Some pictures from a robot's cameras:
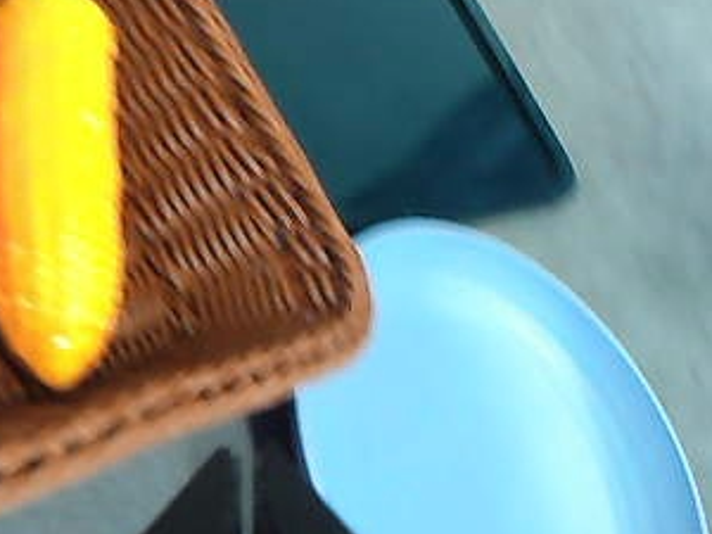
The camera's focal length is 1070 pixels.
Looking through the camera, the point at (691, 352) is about 22.8 inches away.
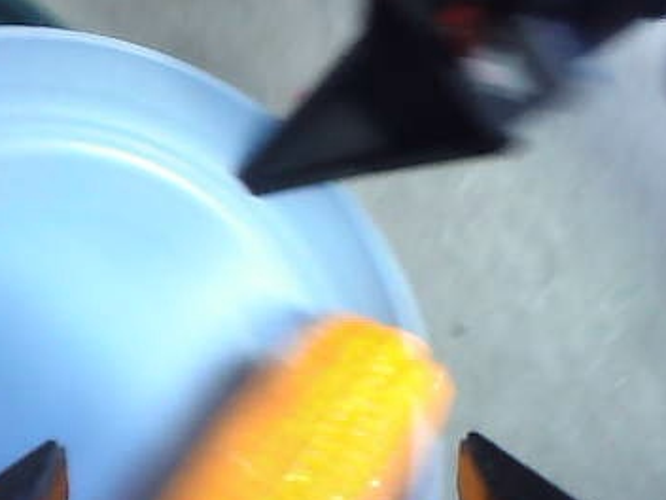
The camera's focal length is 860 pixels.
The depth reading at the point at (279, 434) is 9.4 inches.
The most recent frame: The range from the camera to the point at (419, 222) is 16.6 inches.
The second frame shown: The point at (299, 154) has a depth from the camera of 10.0 inches.
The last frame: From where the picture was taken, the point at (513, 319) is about 16.4 inches away.
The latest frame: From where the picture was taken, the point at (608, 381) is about 16.6 inches away.
